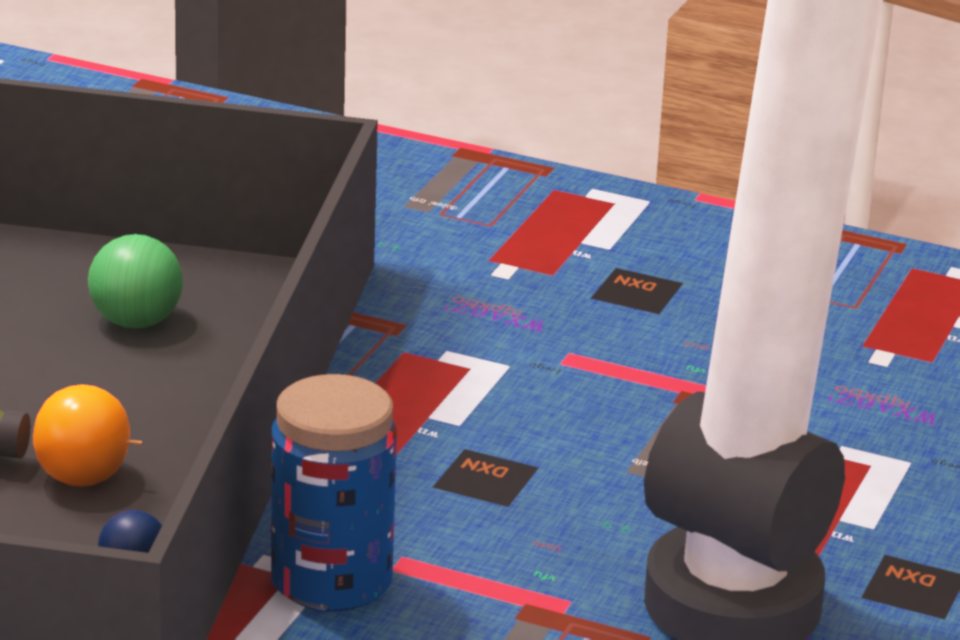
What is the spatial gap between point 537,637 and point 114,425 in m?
0.312

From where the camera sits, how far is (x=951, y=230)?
377.7 cm

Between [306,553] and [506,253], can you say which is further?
[506,253]

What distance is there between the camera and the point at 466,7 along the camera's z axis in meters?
4.360

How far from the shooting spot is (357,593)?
1.795m

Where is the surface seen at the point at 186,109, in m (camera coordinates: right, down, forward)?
(-0.216, -0.155, 2.161)

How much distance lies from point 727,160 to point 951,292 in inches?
51.96

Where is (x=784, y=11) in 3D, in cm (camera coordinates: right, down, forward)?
(17.0, -17.2, 164.0)

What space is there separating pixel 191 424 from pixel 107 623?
1.142 feet

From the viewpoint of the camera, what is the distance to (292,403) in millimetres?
1765

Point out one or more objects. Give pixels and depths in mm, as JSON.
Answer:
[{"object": "ball", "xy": [135, 281], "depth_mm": 2058}]

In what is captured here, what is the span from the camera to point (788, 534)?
5.727 feet

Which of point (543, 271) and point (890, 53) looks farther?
point (890, 53)

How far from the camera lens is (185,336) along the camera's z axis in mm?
2092

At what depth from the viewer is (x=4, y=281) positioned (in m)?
2.153

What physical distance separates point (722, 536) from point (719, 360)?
108mm

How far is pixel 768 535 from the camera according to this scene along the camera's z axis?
67.92 inches
